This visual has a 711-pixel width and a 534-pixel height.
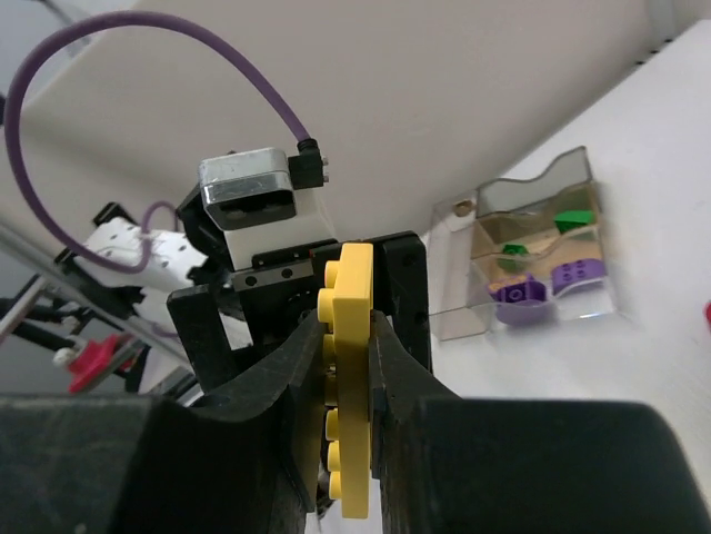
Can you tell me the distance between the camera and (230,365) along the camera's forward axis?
0.22 metres

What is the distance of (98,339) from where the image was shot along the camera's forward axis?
141.2 cm

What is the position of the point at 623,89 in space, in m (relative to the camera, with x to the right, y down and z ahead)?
(0.435, -0.293, 0.726)

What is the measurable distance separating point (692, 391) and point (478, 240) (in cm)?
30.3

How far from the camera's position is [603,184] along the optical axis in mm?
614

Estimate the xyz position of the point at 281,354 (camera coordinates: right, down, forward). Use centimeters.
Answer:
(-1.9, 2.1, 10.1)

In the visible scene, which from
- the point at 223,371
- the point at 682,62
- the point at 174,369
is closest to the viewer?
the point at 223,371

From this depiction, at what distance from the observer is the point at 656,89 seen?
0.68 m

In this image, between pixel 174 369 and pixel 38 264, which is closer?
pixel 38 264

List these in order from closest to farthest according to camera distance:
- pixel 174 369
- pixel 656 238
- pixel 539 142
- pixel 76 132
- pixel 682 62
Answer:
pixel 656 238 < pixel 76 132 < pixel 682 62 < pixel 539 142 < pixel 174 369

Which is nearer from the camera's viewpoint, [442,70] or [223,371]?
[223,371]

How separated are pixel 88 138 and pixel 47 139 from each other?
0.05 metres

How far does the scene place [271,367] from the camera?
0.304ft

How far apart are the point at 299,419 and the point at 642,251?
1.798ft

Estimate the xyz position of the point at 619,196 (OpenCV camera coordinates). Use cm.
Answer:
(34.3, -9.1, 58.3)

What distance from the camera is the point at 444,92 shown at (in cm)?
74.1

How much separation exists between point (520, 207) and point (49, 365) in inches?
99.36

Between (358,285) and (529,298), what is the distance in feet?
1.44

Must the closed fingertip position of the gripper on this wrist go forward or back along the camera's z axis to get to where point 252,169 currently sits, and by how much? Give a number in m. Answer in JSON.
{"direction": "forward", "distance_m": 0.051}

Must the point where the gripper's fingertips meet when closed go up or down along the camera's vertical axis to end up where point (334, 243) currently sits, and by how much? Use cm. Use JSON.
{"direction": "up", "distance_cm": 3.1}

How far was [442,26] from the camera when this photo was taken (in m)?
0.69

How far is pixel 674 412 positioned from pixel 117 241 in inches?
21.81

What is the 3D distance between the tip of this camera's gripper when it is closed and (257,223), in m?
0.10

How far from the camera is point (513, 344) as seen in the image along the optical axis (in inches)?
20.98

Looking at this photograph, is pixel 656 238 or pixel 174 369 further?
pixel 174 369

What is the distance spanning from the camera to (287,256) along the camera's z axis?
0.24 m

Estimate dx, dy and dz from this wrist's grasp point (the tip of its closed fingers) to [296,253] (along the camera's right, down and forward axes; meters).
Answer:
(-0.033, -0.025, 0.096)
